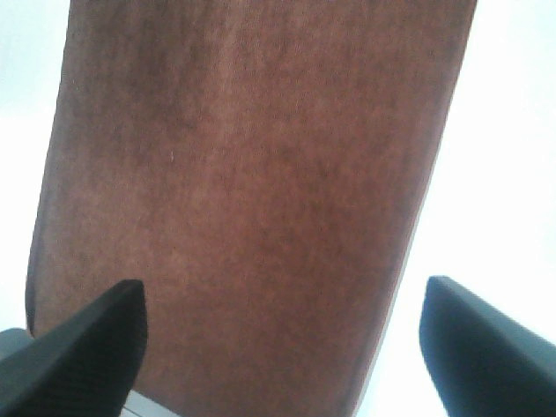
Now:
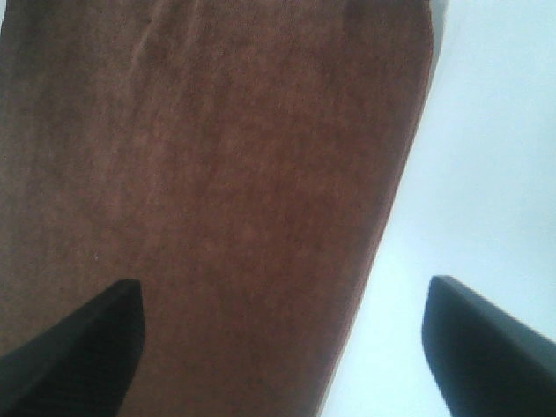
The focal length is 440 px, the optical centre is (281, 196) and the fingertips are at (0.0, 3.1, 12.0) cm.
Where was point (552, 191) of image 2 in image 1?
out of view
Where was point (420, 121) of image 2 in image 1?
out of view
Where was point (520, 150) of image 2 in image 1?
out of view
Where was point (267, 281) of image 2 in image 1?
[342, 148]
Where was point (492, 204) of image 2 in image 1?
out of view
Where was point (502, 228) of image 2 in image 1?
out of view
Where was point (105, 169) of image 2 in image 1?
[177, 70]
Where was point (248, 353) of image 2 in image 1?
[327, 223]
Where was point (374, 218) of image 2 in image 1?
[448, 63]
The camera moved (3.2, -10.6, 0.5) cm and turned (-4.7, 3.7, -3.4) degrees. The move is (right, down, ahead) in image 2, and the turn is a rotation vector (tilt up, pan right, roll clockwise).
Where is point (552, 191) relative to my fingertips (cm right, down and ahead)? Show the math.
Match in image 1: out of view, so can't triangulate
Estimated depth ≈ 22.7 cm
Right of the camera ≈ 13.8 cm
Down from the camera ≈ -0.2 cm
From the fingertips = (right, down, depth) - fingertips = (13.8, -0.2, 22.7) - (0.0, 3.1, 12.0) = (13.8, -3.3, 10.7) cm
Is that point where the fingertips would close? no
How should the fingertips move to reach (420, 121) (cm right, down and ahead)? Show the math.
Match in image 1: out of view, so can't triangulate
Estimated depth ≈ 24.4 cm
Right of the camera = (x - centre x) · depth / focal length = (420 - 281) · 24.4 / 440 = 7.7 cm
Down from the camera = (y - centre y) · depth / focal length = (121 - 196) · 24.4 / 440 = -4.2 cm
From the fingertips = (right, down, depth) - fingertips = (7.7, -4.2, 24.4) - (0.0, 3.1, 12.0) = (7.7, -7.3, 12.4) cm
Is that point where the fingertips would close? no
